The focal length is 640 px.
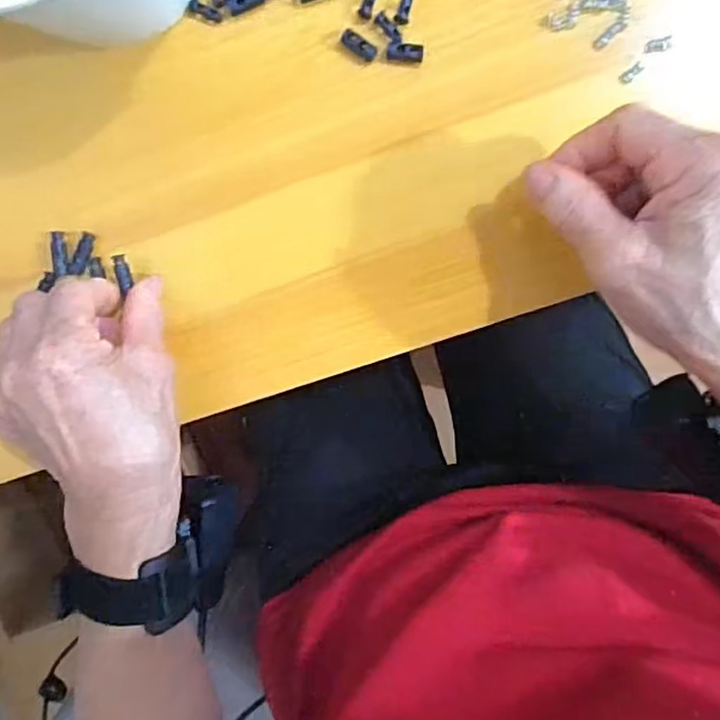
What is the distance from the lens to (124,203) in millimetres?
340

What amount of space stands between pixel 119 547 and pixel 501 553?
198mm

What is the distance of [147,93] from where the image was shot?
0.330 m

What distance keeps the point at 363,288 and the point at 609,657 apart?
0.211 metres

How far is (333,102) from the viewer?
0.329 metres

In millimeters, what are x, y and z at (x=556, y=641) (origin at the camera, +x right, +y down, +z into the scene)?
(93, 134, 309)

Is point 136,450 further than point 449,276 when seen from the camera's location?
No

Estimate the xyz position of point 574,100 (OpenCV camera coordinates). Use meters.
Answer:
(0.104, -0.127, 0.318)

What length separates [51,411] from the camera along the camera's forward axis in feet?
0.883

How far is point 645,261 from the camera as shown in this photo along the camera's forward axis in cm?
25.1

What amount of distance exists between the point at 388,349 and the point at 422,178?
9.0 centimetres

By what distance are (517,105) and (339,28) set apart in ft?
0.315

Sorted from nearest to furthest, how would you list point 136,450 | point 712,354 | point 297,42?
point 712,354, point 136,450, point 297,42

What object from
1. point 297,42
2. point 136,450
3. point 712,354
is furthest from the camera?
point 297,42

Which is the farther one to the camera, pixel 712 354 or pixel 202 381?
pixel 202 381

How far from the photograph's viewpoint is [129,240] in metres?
0.342

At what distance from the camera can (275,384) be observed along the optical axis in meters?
0.343

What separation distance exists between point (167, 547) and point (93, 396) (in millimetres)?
83

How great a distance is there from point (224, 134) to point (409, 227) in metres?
0.109

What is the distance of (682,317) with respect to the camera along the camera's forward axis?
0.251 meters

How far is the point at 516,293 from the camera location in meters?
0.331

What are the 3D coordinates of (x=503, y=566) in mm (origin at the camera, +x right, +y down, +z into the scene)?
(76, 111, 346)
